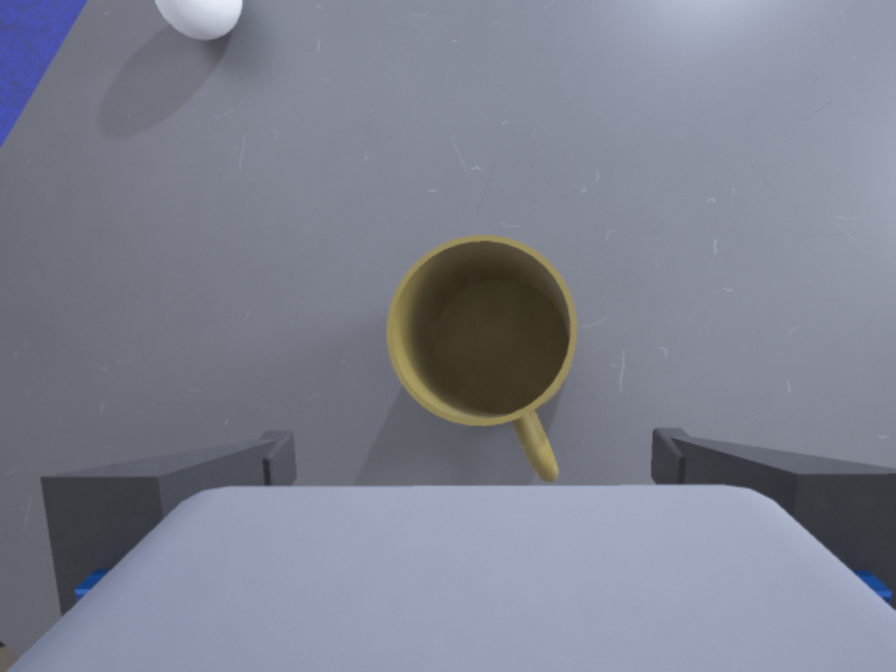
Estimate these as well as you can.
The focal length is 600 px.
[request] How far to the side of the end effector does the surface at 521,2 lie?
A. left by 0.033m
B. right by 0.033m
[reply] B.
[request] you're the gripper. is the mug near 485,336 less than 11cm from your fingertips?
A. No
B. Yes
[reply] A.
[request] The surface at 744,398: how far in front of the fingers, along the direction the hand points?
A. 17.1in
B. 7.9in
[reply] B.
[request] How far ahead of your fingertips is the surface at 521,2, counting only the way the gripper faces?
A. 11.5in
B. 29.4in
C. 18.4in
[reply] A.
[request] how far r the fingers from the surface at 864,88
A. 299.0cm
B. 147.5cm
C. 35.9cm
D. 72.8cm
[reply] C.
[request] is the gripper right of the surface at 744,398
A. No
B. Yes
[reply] A.
